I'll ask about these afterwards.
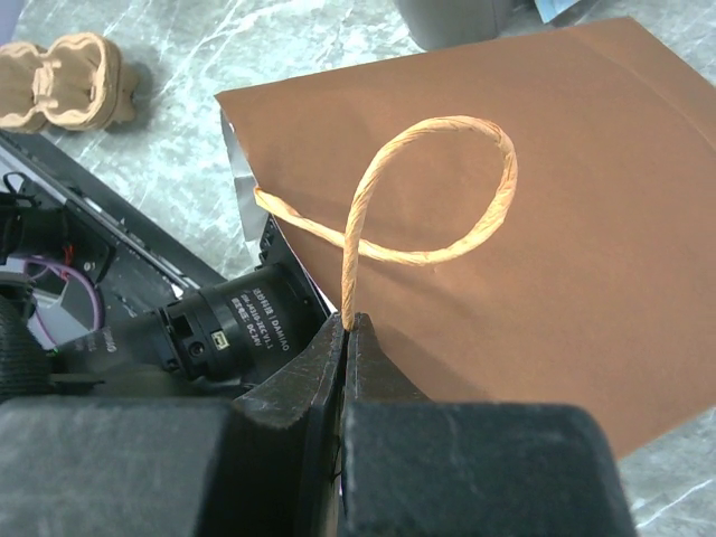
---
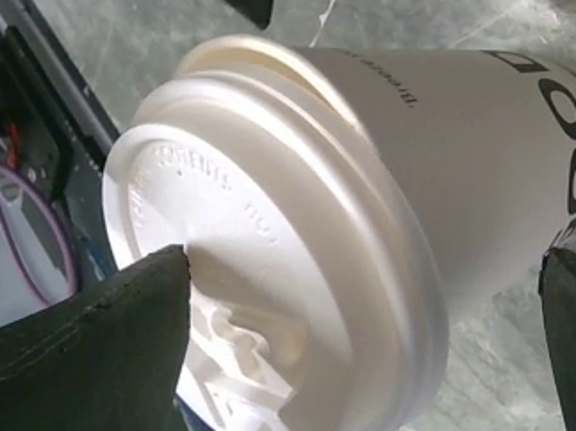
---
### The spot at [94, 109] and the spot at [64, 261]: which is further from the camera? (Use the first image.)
The spot at [64, 261]

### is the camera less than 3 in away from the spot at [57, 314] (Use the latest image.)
No

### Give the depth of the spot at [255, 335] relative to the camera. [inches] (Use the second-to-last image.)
7.0 in

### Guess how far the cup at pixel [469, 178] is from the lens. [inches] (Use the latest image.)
5.6 in

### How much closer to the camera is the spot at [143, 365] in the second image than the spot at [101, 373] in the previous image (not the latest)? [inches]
0.8 in

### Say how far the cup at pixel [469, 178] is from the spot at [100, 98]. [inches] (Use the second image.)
13.8 in

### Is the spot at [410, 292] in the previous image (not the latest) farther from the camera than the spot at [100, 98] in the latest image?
No

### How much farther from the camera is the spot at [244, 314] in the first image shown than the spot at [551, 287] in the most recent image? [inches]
1.7 in

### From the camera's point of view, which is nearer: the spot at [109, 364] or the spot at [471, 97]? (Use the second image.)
The spot at [109, 364]

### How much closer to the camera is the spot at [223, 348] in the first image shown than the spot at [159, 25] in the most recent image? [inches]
8.0 in

